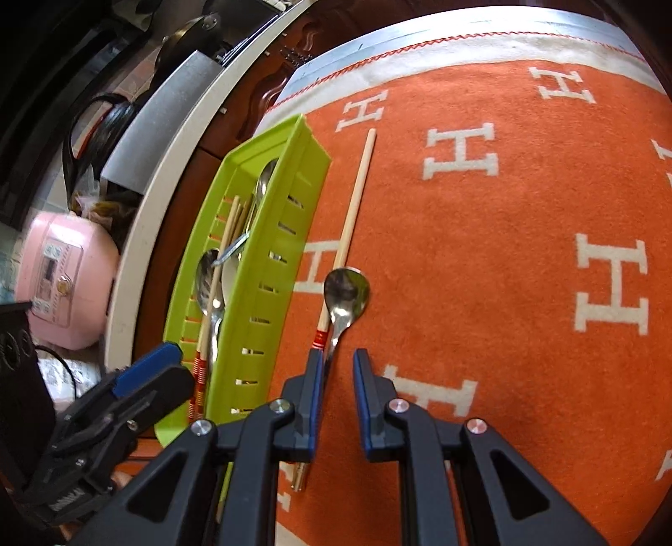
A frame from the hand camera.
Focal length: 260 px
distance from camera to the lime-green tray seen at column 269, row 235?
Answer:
about 14.8 centimetres
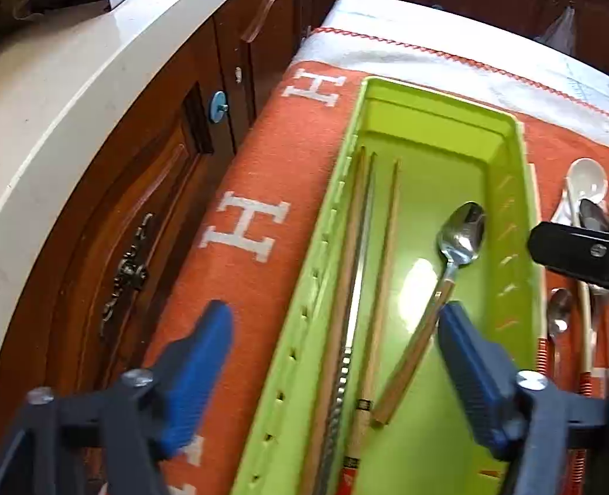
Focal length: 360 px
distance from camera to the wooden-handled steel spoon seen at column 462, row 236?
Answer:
about 20.3 centimetres
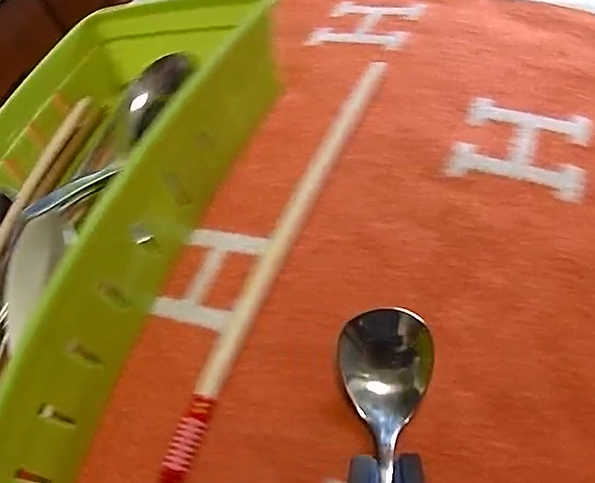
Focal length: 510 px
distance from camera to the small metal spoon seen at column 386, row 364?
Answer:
about 12.9 centimetres
